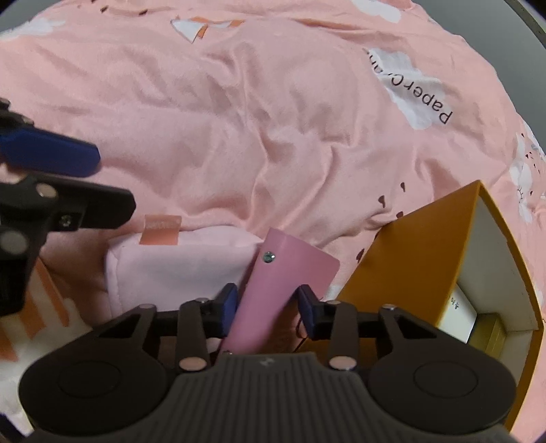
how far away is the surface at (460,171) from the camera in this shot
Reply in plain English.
Its depth is about 25.7 centimetres.

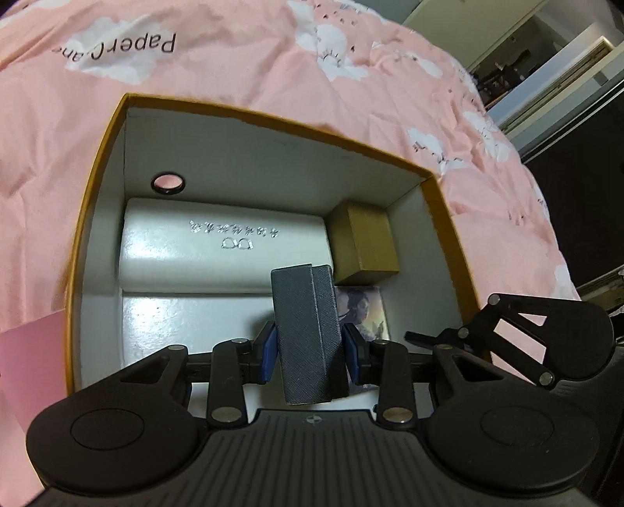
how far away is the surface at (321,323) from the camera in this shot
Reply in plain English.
Its depth is about 12.4 centimetres.

